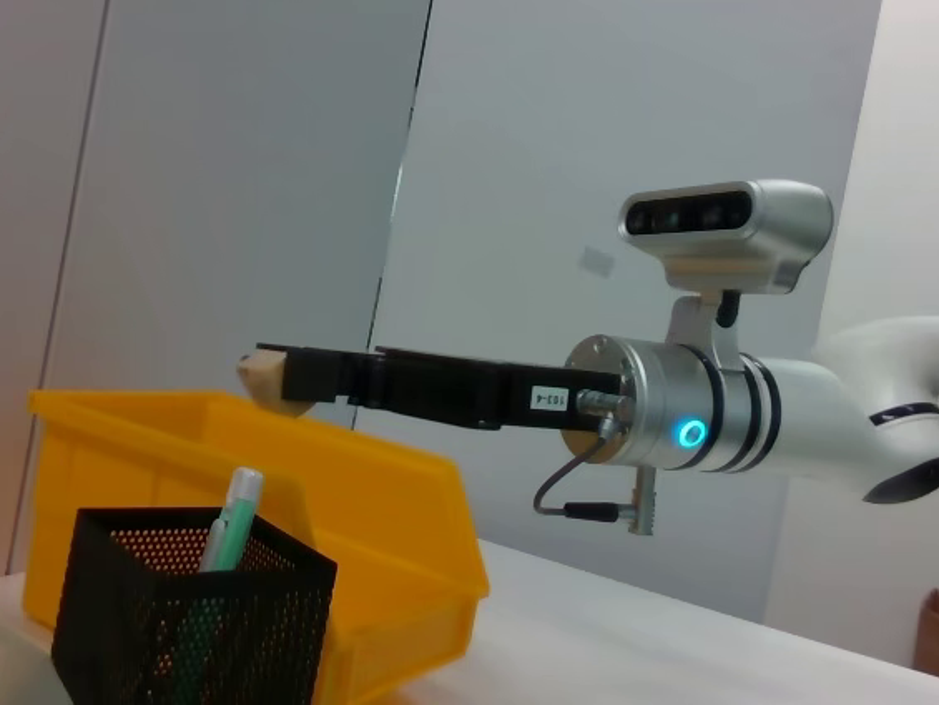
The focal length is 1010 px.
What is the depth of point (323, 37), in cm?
79.7
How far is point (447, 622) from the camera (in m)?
0.503
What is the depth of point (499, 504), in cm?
94.1
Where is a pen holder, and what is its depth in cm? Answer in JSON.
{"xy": [152, 631], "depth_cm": 31.9}
